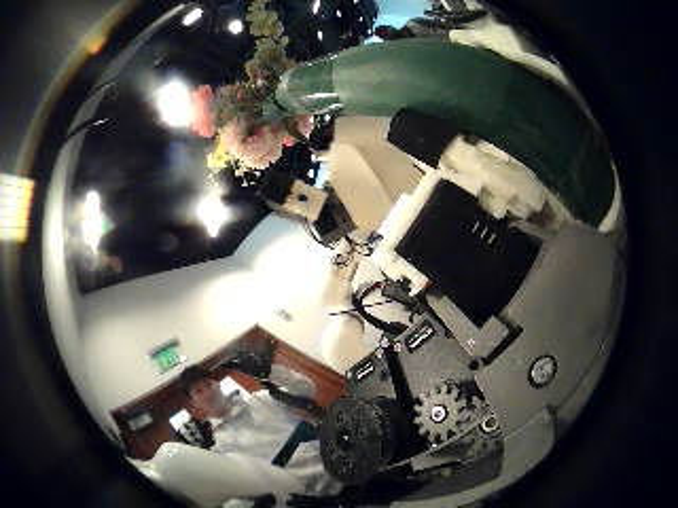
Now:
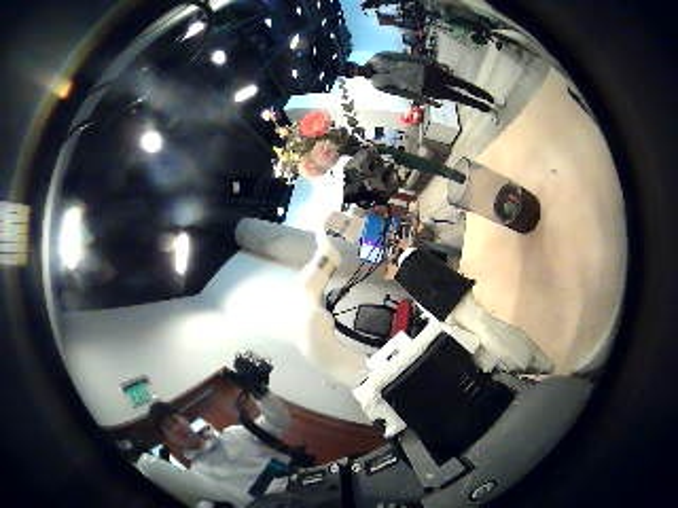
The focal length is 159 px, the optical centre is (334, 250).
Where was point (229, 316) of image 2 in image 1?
[262, 276]
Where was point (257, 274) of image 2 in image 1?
[289, 234]
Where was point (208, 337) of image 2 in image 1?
[241, 297]
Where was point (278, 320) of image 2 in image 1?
[309, 281]
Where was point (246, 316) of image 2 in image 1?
[279, 276]
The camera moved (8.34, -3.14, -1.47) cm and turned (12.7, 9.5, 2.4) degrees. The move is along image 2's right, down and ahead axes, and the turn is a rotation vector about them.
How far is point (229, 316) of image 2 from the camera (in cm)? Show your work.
Same point in image 1: (262, 276)
Lens distortion: too large to triangulate
Depth ≈ 178.9 cm
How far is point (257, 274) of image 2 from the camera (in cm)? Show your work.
Same point in image 1: (289, 234)
Lens distortion: small
Corrected for the turn = (289, 234) rotated by (-12.7, -9.5, -2.4) degrees = (259, 272)
Parallax in x = 259 - 257 = 2 px, too small to triangulate
Depth ≈ 257.5 cm
